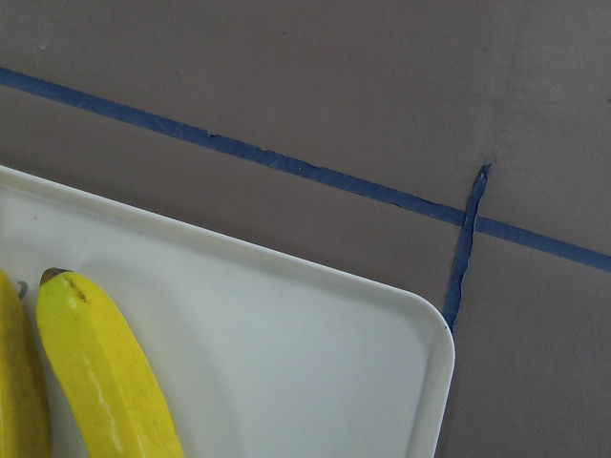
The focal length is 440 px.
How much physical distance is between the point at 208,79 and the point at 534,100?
0.210 meters

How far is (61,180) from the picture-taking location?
25.1cm

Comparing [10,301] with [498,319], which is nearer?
[10,301]

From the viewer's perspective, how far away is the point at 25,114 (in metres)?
0.254

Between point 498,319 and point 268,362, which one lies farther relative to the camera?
point 498,319

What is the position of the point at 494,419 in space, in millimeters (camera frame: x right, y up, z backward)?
(109, -109, -256)

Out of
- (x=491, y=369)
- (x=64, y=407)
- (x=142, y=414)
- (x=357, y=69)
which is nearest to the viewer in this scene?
(x=142, y=414)

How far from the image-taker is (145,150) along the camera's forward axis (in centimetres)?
25.9

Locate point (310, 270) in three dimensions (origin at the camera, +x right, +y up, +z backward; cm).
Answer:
(0.3, -2.2, -25.2)

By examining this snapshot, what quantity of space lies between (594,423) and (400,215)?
16.9 centimetres

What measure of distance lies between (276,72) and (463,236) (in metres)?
0.153

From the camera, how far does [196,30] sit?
27.4 centimetres

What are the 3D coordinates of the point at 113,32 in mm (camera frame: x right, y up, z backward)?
(-117, 120, -268)

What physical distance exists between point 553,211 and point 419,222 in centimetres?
8.9

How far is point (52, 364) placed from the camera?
0.209 m

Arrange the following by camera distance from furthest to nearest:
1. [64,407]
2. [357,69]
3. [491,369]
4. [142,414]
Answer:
[357,69], [491,369], [64,407], [142,414]

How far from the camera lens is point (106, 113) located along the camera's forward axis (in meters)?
0.260

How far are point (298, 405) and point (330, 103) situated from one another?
17.9 centimetres

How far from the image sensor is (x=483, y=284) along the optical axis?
0.268 meters

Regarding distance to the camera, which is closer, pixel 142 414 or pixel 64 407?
pixel 142 414

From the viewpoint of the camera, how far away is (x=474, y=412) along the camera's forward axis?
256mm

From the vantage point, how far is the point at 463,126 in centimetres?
28.3
